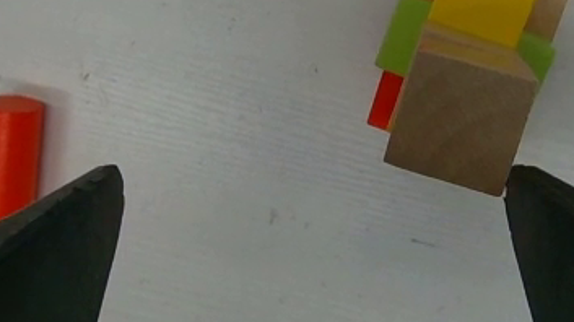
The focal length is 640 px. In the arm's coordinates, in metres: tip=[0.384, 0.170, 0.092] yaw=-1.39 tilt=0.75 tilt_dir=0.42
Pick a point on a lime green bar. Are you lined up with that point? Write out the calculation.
Lime green bar: pixel (413, 5)
Spot straight below the gripper: (370, 105)
Gap right in the picture ~ 0.017 m
Gap up in the picture ~ 0.036 m
Picture right, in the arm's axes = (cos(yaw), sin(yaw)) = (cos(-1.39), sin(-1.39)) = (0.180, -0.984)
Picture up, in the arm's axes = (-sin(yaw), cos(yaw)) = (0.984, 0.180)
Move = gap right * picture right + gap up * picture up = 0.017 * (0.180, -0.984) + 0.036 * (0.984, 0.180) = (0.038, -0.010) m
New position = tip + move = (0.384, 0.170) + (0.038, -0.010) = (0.422, 0.160) m
Distance to move = sqrt(0.038**2 + (-0.010)**2) = 0.039 m
Lined up (within 0.02 m)? 0.039 >= 0.02, so no
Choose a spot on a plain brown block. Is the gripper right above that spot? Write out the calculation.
Plain brown block: pixel (467, 95)
Spot straight below the gripper: (370, 105)
Gap right in the picture ~ 0.034 m
Gap up in the picture ~ 0.019 m
Picture right, in the arm's axes = (cos(yaw), sin(yaw)) = (cos(-1.39), sin(-1.39)) = (0.180, -0.984)
Picture up, in the arm's axes = (-sin(yaw), cos(yaw)) = (0.984, 0.180)
Move = gap right * picture right + gap up * picture up = 0.034 * (0.180, -0.984) + 0.019 * (0.984, 0.180) = (0.025, -0.030) m
New position = tip + move = (0.384, 0.170) + (0.025, -0.030) = (0.409, 0.140) m
Distance to move = sqrt(0.025**2 + (-0.030)**2) = 0.039 m
Lined up (within 0.02 m)? 0.039 >= 0.02, so no
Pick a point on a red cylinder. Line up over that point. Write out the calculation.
Red cylinder: pixel (12, 119)
Spot straight below the gripper: (370, 105)
Gap right in the picture ~ -0.152 m
Gap up in the picture ~ -0.013 m
Picture right, in the arm's axes = (cos(yaw), sin(yaw)) = (cos(-1.39), sin(-1.39)) = (0.180, -0.984)
Picture up, in the arm's axes = (-sin(yaw), cos(yaw)) = (0.984, 0.180)
Move = gap right * picture right + gap up * picture up = -0.152 * (0.180, -0.984) + (-0.013) * (0.984, 0.180) = (-0.040, 0.147) m
New position = tip + move = (0.384, 0.170) + (-0.040, 0.147) = (0.344, 0.317) m
Distance to move = sqrt((-0.040)**2 + 0.147**2) = 0.152 m
Lined up before the move (within 0.02 m)? 0.152 >= 0.02, so no
